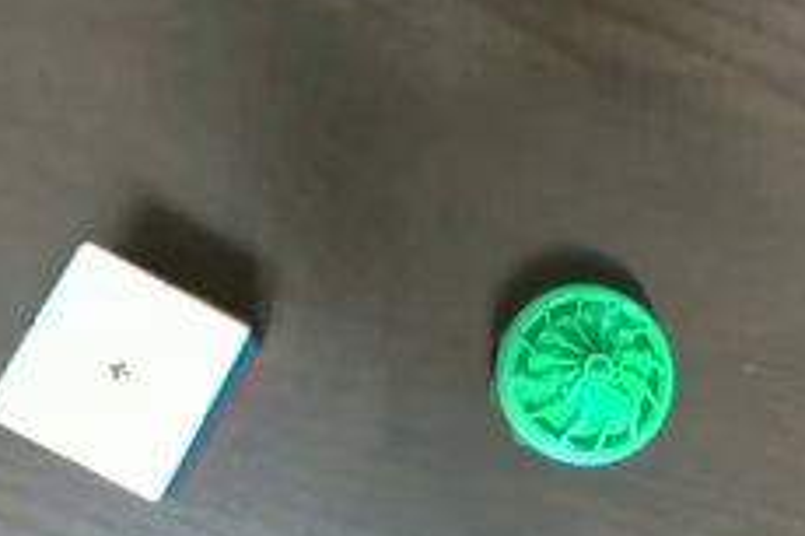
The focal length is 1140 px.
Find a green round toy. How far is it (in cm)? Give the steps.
Position in the image: (582, 369)
Edge pixels: (584, 285), (584, 464)
Size in the image = 464 − 285 = 179 px
True size ≈ 5.1 cm
Depth = focal length × true size ÷ size in the image = 1140 × 5.1 ÷ 179 = 32.5 cm
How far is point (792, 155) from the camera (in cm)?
37.4
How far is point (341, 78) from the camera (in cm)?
36.0
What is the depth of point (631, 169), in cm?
36.7
